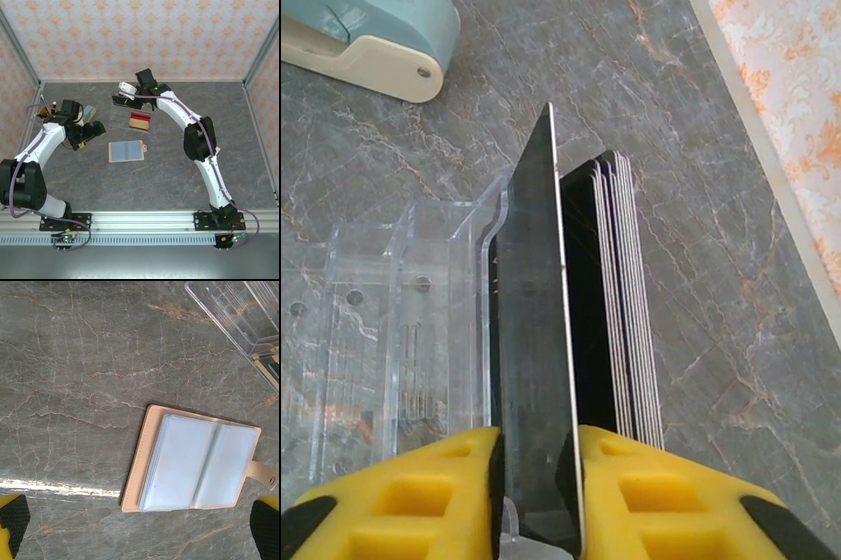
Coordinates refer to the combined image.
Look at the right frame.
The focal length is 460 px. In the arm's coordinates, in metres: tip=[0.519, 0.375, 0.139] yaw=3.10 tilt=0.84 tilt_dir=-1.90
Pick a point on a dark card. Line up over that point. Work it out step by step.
Dark card: at (532, 350)
Going straight down, the gripper lands at: (538, 447)
Error right in the picture ≈ -0.001 m
Error up in the picture ≈ 0.020 m
Picture right, in the arm's axes = (cos(yaw), sin(yaw)) = (cos(3.10), sin(3.10)) = (-0.999, 0.042)
Picture up, in the arm's axes = (-sin(yaw), cos(yaw)) = (-0.042, -0.999)
Move = error right · picture right + error up · picture up = -0.001 · (-0.999, 0.042) + 0.020 · (-0.042, -0.999) = (0.000, -0.020) m
New position = tip + move = (0.519, 0.375) + (0.000, -0.020) = (0.519, 0.355) m
Length of the move = √(0.000² + (-0.020)²) = 0.02000 m
Already lined up (within 0.02 m)? 0.02000 ≥ 0.02, so no
